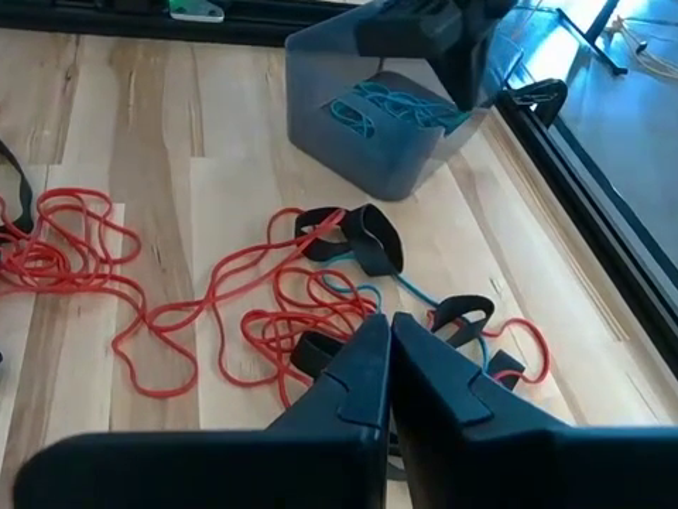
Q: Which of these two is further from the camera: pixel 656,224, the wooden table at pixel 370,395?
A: Pixel 656,224.
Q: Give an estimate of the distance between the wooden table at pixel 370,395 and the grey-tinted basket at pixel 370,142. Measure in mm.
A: 288mm.
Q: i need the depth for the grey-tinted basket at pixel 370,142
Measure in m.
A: 0.335m.
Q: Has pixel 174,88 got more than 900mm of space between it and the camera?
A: No.
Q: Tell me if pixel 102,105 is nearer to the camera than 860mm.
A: Yes.
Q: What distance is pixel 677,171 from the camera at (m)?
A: 2.128m.
